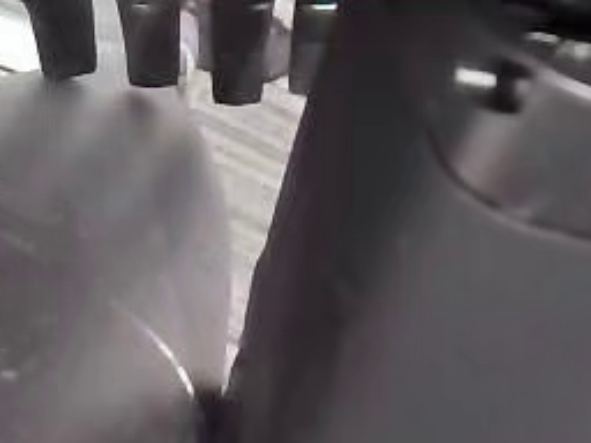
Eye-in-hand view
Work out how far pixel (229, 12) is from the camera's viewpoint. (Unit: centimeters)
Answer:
14.4 centimeters
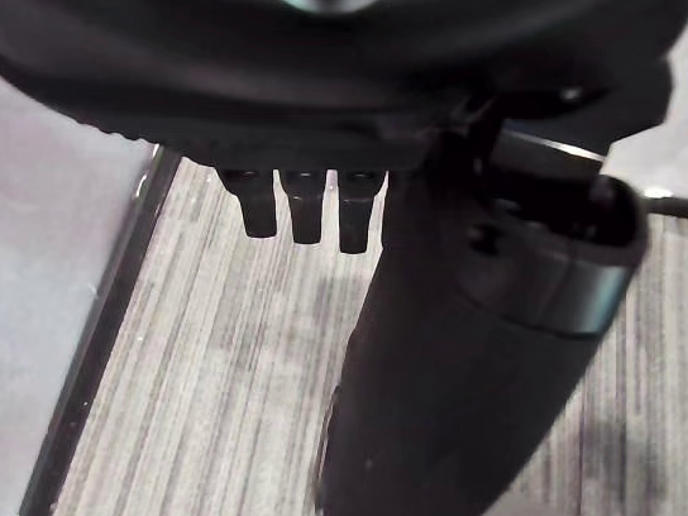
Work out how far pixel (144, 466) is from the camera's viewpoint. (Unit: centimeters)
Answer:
52.7 centimeters
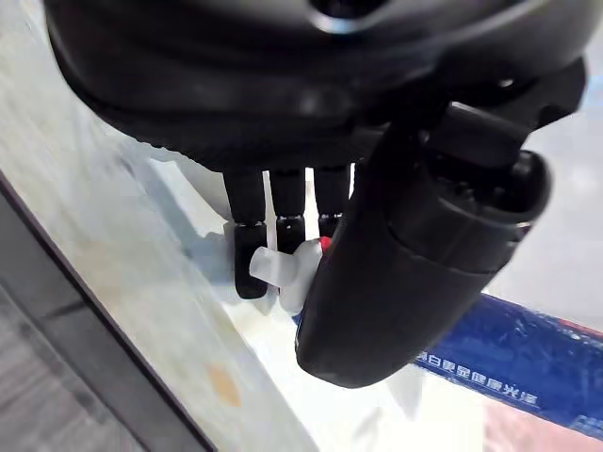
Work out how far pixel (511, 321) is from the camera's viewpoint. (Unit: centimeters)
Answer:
10.3 centimeters
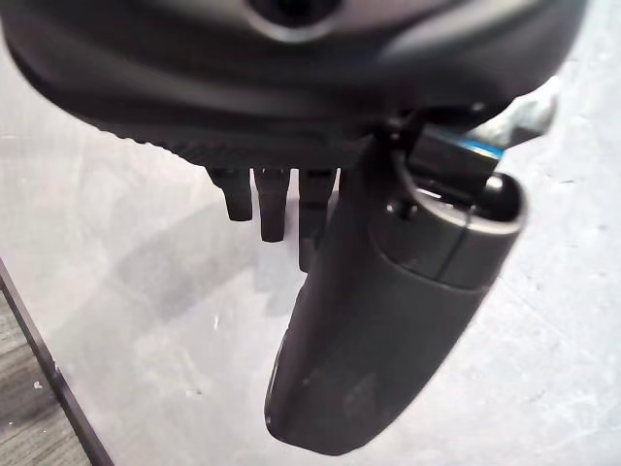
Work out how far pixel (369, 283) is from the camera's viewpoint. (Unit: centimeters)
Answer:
6.2 centimeters
